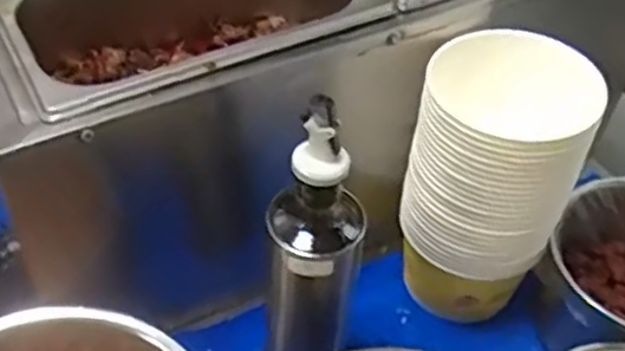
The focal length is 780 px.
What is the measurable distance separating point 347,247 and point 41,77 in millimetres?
222

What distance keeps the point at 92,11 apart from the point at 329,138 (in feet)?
0.81

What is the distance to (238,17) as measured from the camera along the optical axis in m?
0.66

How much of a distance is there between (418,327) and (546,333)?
0.339 ft

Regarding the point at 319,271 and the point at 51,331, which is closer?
the point at 319,271

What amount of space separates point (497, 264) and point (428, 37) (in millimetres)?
179

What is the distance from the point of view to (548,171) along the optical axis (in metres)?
0.54

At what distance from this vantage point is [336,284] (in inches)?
20.18

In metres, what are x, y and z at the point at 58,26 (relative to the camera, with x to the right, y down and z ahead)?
(-0.191, -0.112, 0.576)

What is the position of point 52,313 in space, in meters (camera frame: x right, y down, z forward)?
(-0.192, 0.102, 0.561)

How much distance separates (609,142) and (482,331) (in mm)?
275

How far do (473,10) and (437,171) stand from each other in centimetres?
12.5

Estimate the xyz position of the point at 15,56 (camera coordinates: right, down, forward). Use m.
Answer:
(-0.198, -0.080, 0.508)

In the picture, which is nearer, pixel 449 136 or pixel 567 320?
pixel 449 136

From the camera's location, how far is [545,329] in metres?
0.66

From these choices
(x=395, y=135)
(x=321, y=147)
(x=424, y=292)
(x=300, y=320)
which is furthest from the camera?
(x=424, y=292)

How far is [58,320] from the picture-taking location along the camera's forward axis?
1.840ft

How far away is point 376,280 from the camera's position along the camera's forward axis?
70.6 cm

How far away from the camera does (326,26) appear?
0.54 m

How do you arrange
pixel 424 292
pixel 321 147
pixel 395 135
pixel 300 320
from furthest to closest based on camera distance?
pixel 424 292
pixel 395 135
pixel 300 320
pixel 321 147

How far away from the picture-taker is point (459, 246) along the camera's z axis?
0.59 metres

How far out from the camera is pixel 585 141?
1.761 feet

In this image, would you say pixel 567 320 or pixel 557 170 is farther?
pixel 567 320
